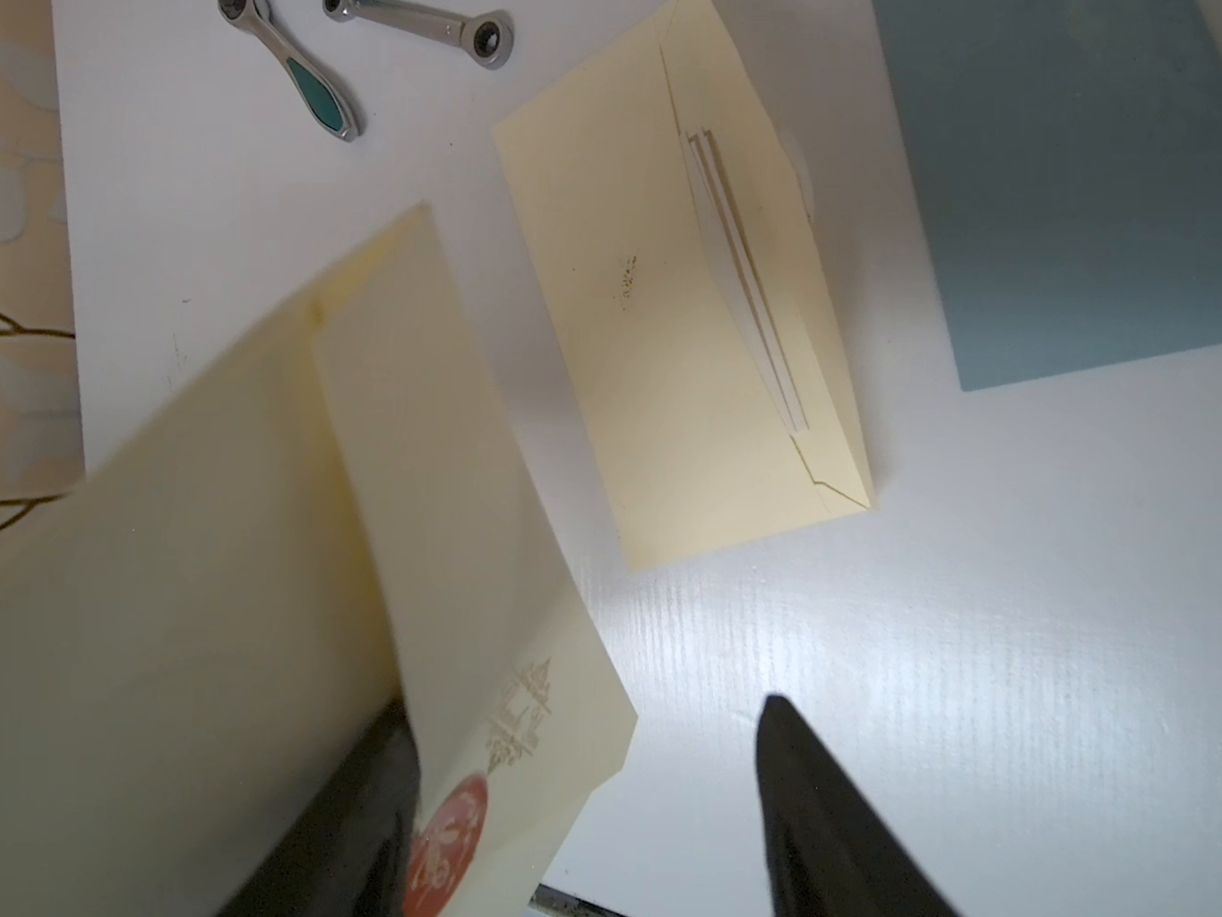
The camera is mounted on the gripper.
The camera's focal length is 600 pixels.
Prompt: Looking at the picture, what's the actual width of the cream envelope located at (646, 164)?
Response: 12.2 centimeters

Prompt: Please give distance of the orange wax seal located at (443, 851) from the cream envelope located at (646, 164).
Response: 24.8 centimeters

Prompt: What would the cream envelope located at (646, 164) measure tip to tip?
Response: 21.9 centimeters

